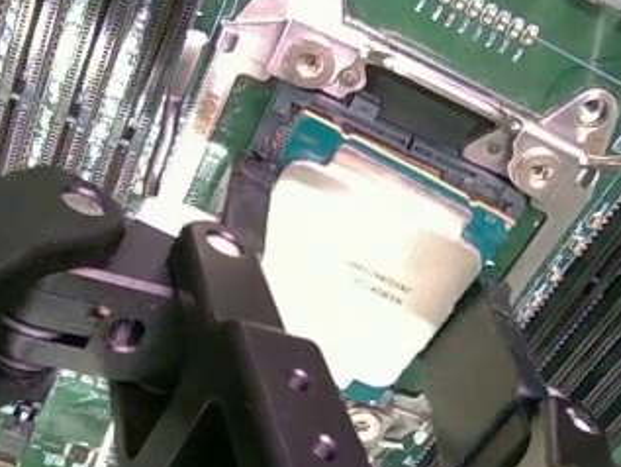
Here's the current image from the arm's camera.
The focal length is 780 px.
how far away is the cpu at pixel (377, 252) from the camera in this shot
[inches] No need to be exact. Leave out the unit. 6
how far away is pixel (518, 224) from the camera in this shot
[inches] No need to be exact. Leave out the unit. 6
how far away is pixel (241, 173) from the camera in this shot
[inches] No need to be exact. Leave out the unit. 6
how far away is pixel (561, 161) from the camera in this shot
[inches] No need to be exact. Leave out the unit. 6
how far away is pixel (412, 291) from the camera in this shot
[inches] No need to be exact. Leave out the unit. 6
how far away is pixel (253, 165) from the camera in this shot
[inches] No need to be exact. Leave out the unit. 6
